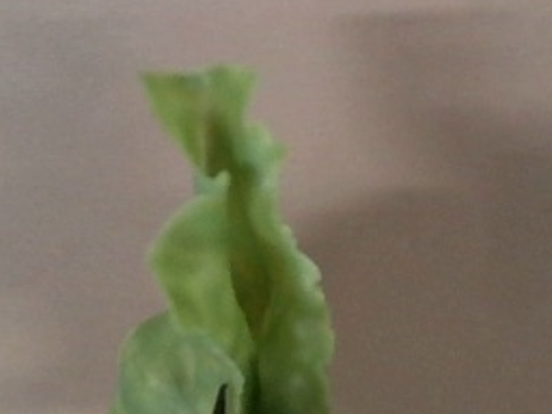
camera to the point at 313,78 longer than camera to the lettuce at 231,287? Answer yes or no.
Yes.
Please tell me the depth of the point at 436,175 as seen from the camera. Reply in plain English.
Seen from the camera, the point at 436,175 lies at a depth of 0.22 meters.
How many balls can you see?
None
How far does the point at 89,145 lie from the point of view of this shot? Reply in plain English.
From the viewpoint of this photo, the point at 89,145 is 0.24 meters away.
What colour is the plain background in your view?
The background is a dull pinkish brown.
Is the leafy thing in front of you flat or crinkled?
Crinkled
